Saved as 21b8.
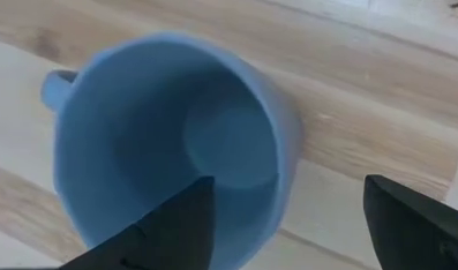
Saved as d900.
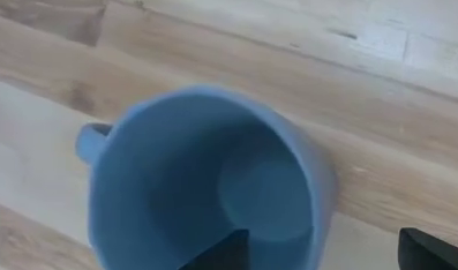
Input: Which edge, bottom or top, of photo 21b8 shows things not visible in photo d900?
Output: bottom
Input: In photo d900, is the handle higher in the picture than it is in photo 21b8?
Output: no
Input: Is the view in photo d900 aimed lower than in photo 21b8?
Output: no
